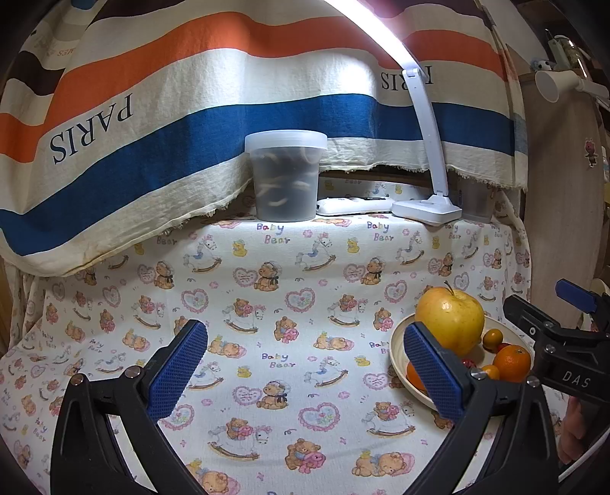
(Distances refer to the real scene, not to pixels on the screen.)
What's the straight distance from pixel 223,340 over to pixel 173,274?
The distance separating pixel 223,340 and pixel 173,274 is roughly 103 mm.
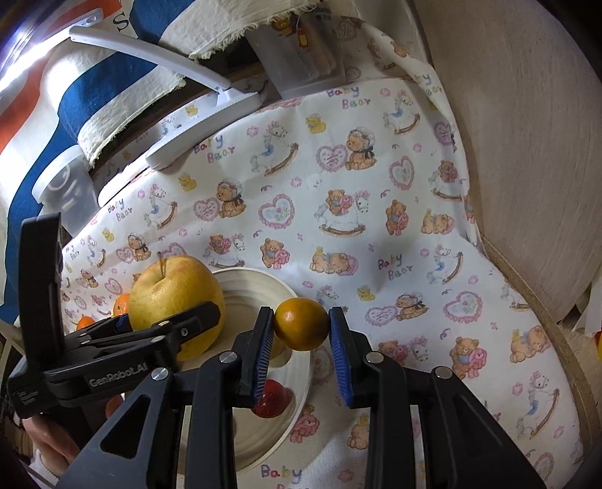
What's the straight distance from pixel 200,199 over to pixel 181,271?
The distance separating pixel 200,199 and pixel 181,271 is roughly 84 mm.
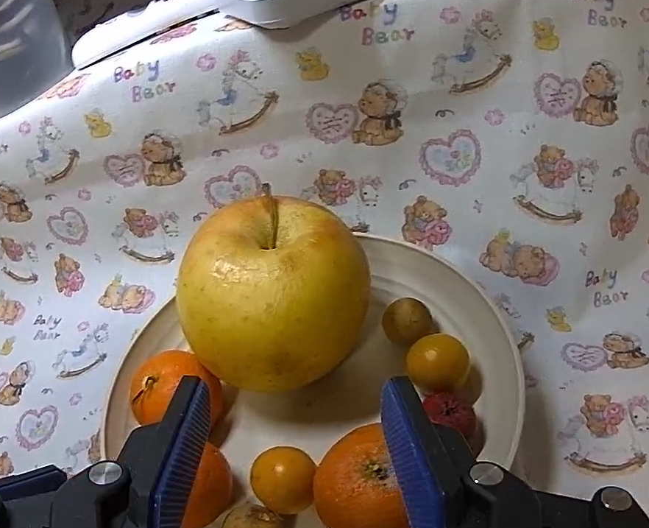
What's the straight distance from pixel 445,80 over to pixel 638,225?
The distance separating pixel 445,80 and pixel 638,225 is roughly 154 mm.
